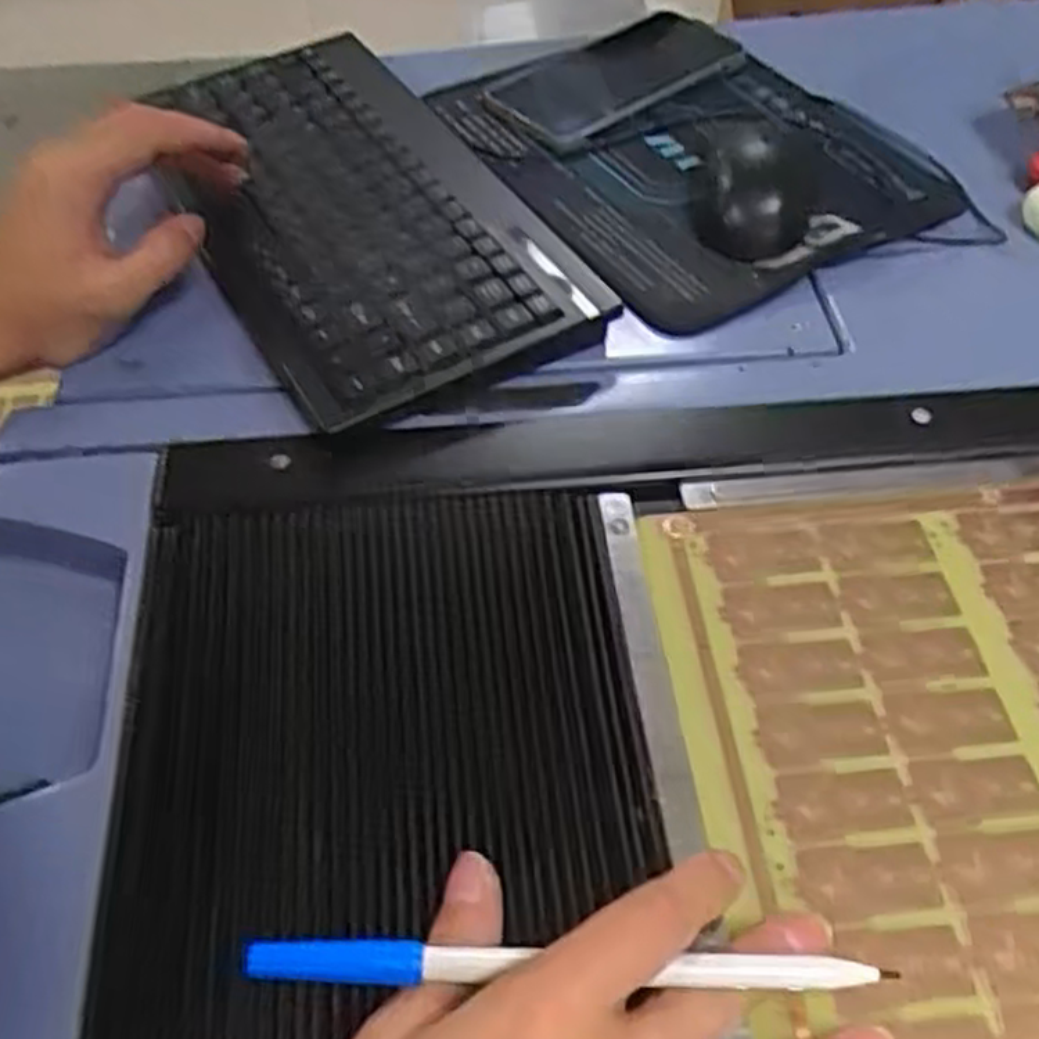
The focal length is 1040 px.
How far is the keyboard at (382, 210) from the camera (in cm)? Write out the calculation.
Edges: (302, 47), (453, 384)
Actual size across the line of sight ~ 18.5 cm
Apparent size = sqrt((453 - 302)**2 + (384 - 47)**2) = 369 px
Distance from the camera = focal length * actual size / apparent size = 1040 * 18.5 / 369 = 52.1 cm
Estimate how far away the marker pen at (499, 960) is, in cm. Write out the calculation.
Edges: (242, 964), (897, 972)
Actual size across the line of sight ~ 18.0 cm
Apparent size = sqrt((897 - 242)**2 + (972 - 964)**2) = 655 px
Distance from the camera = focal length * actual size / apparent size = 1040 * 18.0 / 655 = 28.6 cm
